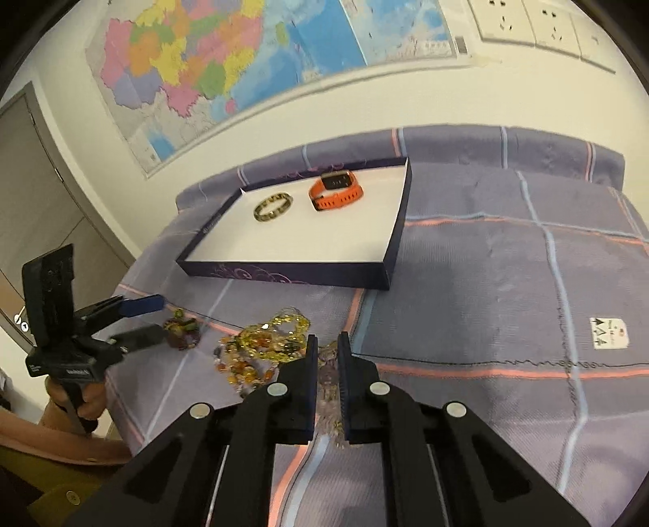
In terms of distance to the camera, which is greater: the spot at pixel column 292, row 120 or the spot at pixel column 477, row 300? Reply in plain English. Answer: The spot at pixel column 292, row 120 lies farther out.
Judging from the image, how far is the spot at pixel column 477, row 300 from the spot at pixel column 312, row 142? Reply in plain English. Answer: 38.6 centimeters
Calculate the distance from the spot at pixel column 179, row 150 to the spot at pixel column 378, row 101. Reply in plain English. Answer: Straight line: 51.8 centimeters.
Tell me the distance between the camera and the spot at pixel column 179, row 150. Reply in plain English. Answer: 51.1 centimeters or so.
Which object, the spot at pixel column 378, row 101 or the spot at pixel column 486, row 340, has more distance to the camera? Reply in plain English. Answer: The spot at pixel column 378, row 101 is farther.
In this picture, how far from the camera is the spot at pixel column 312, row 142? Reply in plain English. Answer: Looks like 40.1 centimeters.
